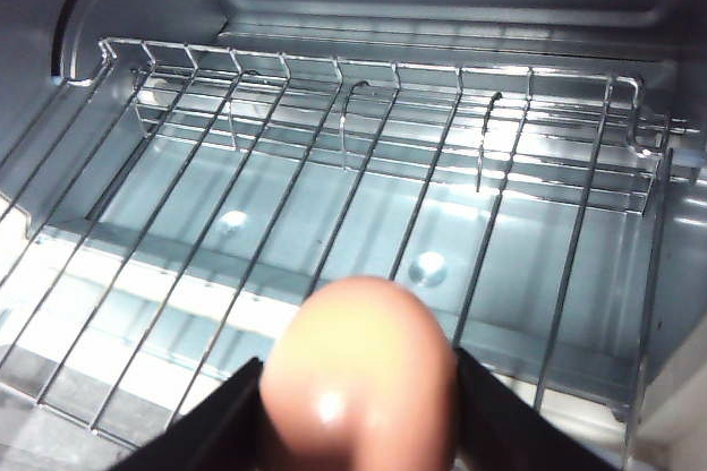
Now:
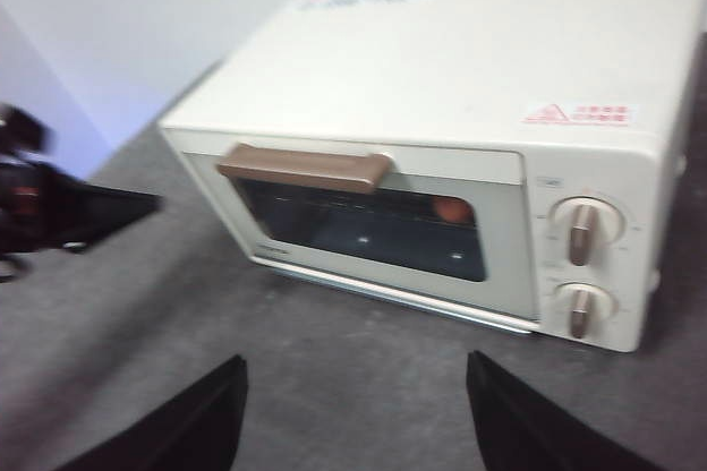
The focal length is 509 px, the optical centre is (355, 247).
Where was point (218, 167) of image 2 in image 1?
out of view
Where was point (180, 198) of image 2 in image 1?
out of view
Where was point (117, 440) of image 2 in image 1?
on the gripper
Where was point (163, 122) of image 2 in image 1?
out of view
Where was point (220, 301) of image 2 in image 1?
out of view
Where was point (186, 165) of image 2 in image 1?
out of view
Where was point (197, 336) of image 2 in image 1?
out of view
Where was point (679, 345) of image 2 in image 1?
out of view
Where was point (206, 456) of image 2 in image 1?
on the gripper
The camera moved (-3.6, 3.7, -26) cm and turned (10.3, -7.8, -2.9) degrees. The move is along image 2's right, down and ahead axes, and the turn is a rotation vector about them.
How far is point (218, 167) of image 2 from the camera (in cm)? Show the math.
Same point in image 1: out of view, so can't triangulate
Depth by eye ~ 36.5 cm
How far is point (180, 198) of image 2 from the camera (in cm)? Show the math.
Same point in image 1: out of view, so can't triangulate
Depth by eye ~ 70.7 cm
